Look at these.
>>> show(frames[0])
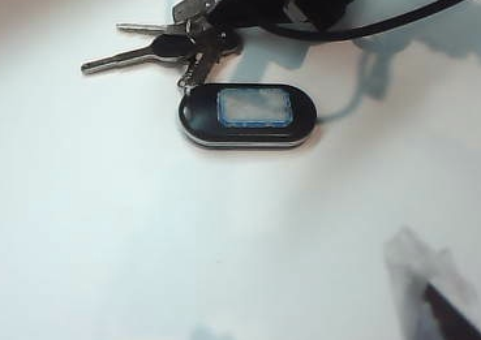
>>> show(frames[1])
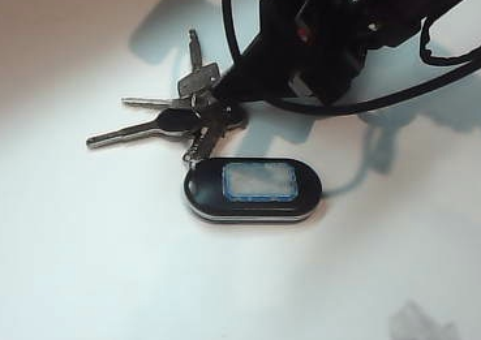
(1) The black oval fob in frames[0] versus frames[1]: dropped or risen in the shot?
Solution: risen
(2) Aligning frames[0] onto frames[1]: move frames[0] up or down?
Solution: down
